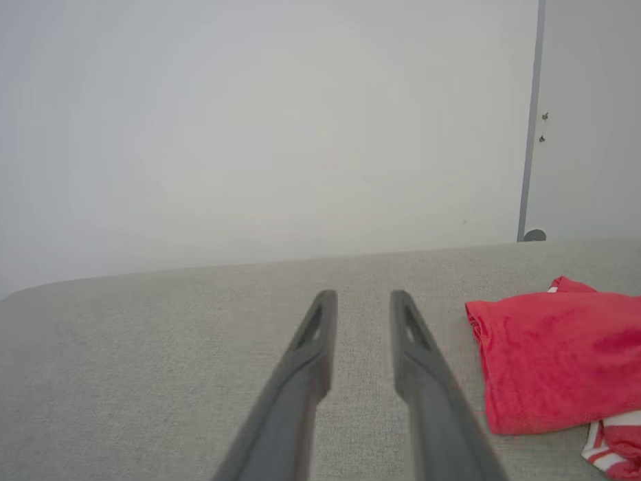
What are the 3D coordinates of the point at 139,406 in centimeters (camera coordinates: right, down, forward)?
(-15.1, 13.9, 28.9)

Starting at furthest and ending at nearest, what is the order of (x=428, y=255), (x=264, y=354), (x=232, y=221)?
(x=232, y=221), (x=428, y=255), (x=264, y=354)

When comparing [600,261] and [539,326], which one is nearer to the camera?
[539,326]

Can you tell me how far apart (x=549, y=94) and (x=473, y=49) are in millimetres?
142

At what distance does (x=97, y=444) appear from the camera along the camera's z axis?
264 mm

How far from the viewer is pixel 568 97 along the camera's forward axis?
0.51 m

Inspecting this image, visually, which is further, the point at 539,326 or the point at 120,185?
the point at 120,185

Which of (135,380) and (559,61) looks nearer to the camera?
(135,380)

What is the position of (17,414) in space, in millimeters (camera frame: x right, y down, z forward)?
(-273, 157, 314)

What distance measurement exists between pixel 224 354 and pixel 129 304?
216 mm

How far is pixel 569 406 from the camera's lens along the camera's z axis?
0.592ft

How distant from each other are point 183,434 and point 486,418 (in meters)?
0.22

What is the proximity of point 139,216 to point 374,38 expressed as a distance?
22.59 inches

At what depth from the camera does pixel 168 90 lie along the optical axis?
633 mm

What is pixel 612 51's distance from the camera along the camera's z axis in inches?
18.39

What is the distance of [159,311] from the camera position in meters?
0.43

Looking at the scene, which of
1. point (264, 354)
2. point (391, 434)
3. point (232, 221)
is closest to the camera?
point (391, 434)

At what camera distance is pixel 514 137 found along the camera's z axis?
540 mm

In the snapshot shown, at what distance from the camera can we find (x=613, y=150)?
52.7 centimetres

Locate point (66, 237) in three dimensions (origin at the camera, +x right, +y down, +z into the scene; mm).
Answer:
(-566, -5, 821)

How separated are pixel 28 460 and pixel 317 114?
1.814 feet

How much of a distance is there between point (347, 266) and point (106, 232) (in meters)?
0.61

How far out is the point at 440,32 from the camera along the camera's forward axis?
1.664ft
